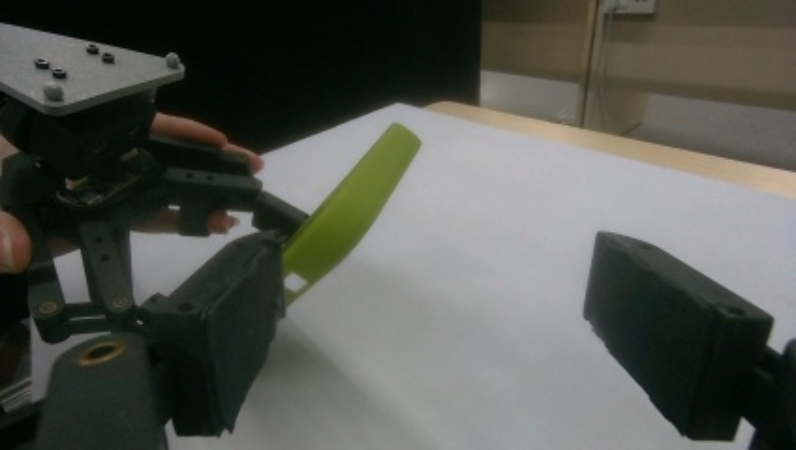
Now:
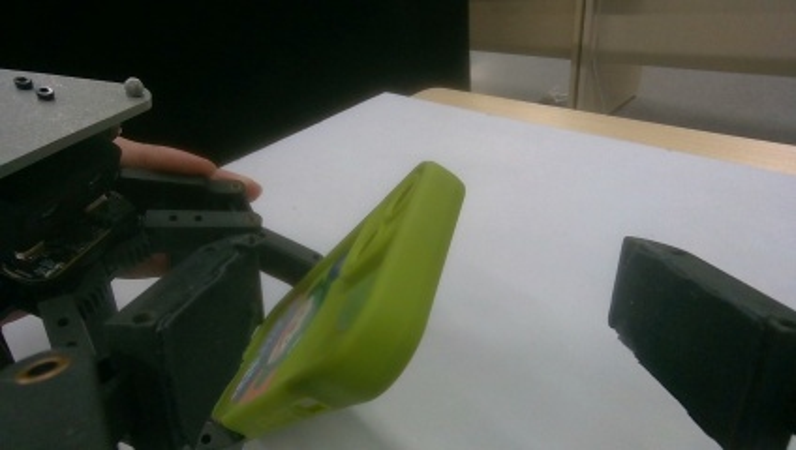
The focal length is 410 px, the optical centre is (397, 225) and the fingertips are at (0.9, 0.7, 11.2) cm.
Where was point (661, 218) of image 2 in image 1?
[649, 226]
